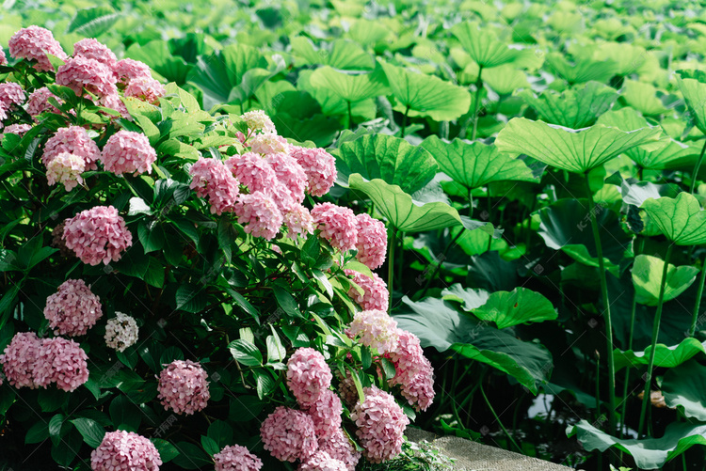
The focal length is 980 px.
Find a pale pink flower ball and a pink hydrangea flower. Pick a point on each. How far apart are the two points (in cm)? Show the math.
Pale pink flower ball: pixel (379, 425), depth ≈ 203.9 cm
Pink hydrangea flower: pixel (412, 371), depth ≈ 214.1 cm
Gap in the image plane ≈ 12.3 cm
Depth gap = 214.1 - 203.9 = 10.2 cm
Distance = √(gap in the image plane² + depth gap²) = √(12.3² + 10.2²) = 16.0 cm
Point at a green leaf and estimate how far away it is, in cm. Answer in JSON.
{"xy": [569, 144], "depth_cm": 227.6}
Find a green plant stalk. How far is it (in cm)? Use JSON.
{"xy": [604, 309], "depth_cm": 239.9}
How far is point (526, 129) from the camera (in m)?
2.30
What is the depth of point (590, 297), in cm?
281.4
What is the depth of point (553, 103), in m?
2.88
